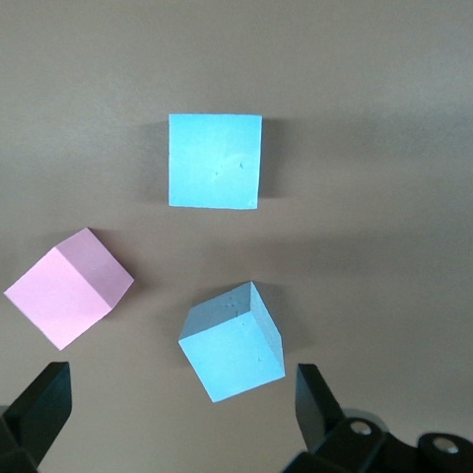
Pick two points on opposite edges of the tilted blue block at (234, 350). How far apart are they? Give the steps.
Actual size: about 7.9 cm
Edge pixels: (210, 300), (253, 387)
Size in the image = sqrt((253 - 210)^2 + (387 - 300)^2) = 97 px
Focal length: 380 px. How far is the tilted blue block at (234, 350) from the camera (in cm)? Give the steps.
Depth = focal length * actual size / size in the image = 380 * 7.9 / 97 = 30.9 cm
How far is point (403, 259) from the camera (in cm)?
31.3
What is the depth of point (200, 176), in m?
0.25
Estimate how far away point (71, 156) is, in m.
0.32
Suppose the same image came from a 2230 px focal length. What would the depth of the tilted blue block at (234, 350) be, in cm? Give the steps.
Depth = focal length * actual size / size in the image = 2230 * 7.9 / 97 = 181.6 cm
